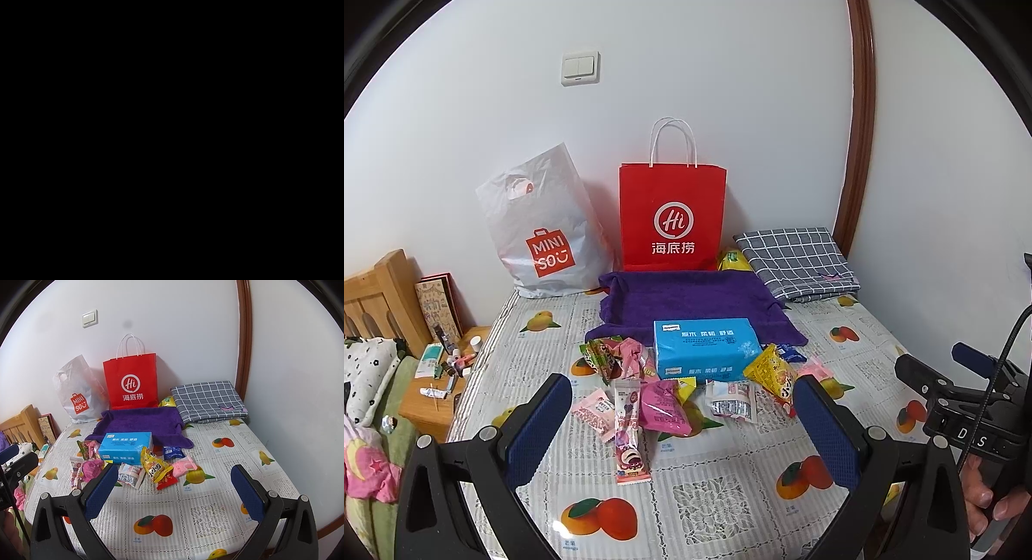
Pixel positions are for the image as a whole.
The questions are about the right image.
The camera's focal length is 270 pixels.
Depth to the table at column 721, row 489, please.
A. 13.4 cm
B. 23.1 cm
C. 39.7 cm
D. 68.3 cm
B.
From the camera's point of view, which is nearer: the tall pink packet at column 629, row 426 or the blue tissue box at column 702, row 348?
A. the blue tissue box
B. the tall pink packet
B.
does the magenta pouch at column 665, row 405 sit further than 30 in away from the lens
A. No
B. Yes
A.
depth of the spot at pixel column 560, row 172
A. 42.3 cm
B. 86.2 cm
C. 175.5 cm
A.
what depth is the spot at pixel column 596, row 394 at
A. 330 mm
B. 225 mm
A.
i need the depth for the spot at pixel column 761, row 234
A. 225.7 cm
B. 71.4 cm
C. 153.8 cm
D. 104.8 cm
B.
